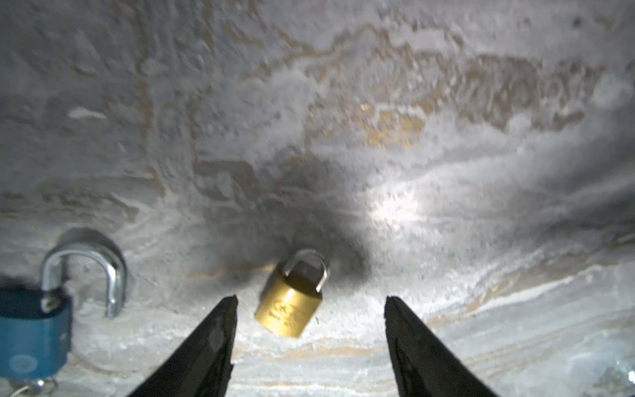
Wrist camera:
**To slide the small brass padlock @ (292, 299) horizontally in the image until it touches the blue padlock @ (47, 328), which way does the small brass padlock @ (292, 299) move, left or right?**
left

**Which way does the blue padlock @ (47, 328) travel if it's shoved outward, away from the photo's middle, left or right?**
left

